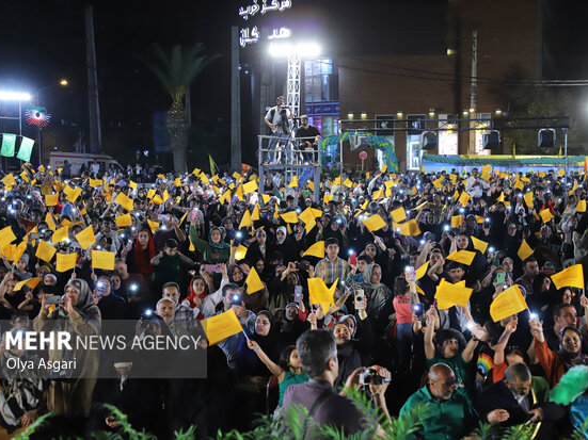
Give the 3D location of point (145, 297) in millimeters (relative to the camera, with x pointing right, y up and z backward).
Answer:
(-1708, -897, -8415)

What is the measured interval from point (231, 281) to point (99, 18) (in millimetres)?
44677

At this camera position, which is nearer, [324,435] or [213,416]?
[324,435]

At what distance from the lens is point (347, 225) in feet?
41.3

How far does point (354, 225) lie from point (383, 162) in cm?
2628

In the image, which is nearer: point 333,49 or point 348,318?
point 348,318

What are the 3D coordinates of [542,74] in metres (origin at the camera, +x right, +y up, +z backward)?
(18.41, 10.83, -53.83)

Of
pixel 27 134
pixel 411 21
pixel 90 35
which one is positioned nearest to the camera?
pixel 90 35

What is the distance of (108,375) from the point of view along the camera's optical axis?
5.50m

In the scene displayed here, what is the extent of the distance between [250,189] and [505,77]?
3715cm

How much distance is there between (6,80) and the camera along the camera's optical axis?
3996 centimetres

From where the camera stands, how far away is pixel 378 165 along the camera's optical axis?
42611 millimetres

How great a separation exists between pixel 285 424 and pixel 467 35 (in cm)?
4940

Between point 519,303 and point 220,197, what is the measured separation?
1107 cm

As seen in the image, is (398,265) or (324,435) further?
(398,265)

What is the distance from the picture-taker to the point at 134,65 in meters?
50.4

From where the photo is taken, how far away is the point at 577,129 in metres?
47.9

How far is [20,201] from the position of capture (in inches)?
534

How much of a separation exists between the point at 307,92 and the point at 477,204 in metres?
35.2

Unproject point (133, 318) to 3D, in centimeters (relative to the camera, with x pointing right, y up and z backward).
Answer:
(-160, -98, -731)

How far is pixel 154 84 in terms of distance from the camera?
169 ft

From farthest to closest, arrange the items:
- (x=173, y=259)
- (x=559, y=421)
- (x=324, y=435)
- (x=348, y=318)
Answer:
(x=173, y=259)
(x=348, y=318)
(x=559, y=421)
(x=324, y=435)

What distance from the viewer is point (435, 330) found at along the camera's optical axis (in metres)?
6.13
